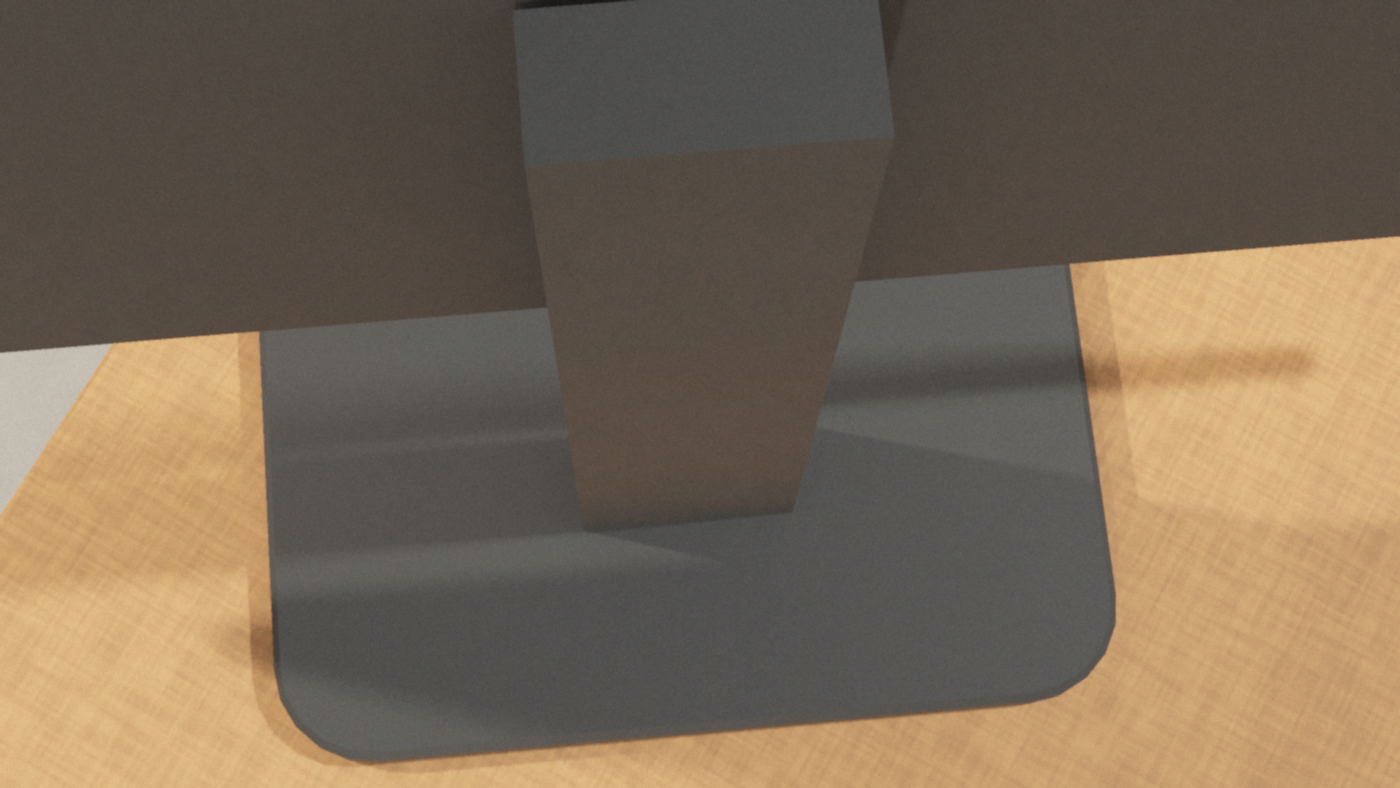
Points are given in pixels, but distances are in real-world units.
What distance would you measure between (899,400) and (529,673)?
0.399 ft

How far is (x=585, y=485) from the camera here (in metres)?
0.55

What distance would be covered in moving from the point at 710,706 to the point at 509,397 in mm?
98

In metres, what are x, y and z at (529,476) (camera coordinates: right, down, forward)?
(-0.045, 0.022, 0.600)

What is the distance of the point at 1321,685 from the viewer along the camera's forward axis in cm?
60.0

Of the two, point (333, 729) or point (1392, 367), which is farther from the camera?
point (1392, 367)

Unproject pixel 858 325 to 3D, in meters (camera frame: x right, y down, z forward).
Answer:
(0.043, -0.018, 0.612)

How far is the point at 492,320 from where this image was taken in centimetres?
61.1

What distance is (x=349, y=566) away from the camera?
1.946 ft

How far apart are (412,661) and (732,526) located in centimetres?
9.0

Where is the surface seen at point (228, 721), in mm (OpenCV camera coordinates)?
(-123, 85, 592)

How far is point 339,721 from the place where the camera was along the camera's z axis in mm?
583

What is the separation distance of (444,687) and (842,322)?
0.660 feet

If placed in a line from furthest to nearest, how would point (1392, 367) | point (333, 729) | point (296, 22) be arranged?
1. point (1392, 367)
2. point (333, 729)
3. point (296, 22)

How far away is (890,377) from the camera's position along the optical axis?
1.997 ft

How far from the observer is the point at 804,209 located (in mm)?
366

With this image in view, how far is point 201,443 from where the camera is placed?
611 mm

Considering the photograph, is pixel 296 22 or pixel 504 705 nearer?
pixel 296 22

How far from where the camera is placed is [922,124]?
1.339 feet

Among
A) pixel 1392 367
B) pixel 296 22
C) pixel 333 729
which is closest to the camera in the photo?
pixel 296 22

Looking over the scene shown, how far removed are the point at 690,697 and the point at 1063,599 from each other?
101 millimetres

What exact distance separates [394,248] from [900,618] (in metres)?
0.20
